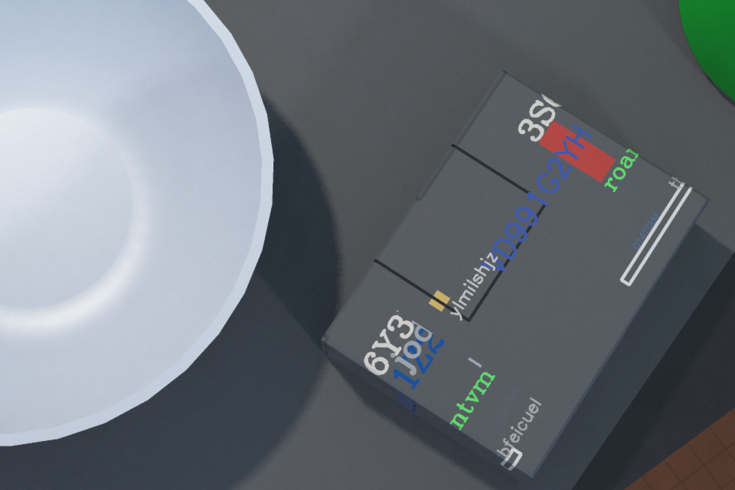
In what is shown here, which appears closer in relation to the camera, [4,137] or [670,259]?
[670,259]

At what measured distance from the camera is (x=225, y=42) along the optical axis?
17.44 inches

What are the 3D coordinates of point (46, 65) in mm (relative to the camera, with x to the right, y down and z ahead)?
(-90, -50, 475)

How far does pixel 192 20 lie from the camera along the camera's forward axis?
0.449 meters

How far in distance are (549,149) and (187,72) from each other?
100 mm

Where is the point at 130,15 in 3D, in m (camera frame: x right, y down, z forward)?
(-0.065, -0.062, 0.462)

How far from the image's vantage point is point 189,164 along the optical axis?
18.31 inches

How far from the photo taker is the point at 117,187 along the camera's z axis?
0.470 meters

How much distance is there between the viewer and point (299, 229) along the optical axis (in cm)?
47.2

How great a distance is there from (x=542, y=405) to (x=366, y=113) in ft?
0.329

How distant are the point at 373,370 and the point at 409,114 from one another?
0.268 ft

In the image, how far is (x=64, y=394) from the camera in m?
0.442

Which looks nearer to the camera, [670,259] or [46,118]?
[670,259]

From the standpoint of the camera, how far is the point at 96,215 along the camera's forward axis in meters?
0.468

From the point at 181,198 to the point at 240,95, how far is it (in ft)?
0.125

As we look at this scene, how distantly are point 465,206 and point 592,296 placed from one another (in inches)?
1.61

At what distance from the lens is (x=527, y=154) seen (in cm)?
44.9

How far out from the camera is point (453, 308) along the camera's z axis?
440mm

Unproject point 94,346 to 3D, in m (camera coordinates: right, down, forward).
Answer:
(-0.073, 0.027, 0.455)

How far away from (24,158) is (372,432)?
0.404ft
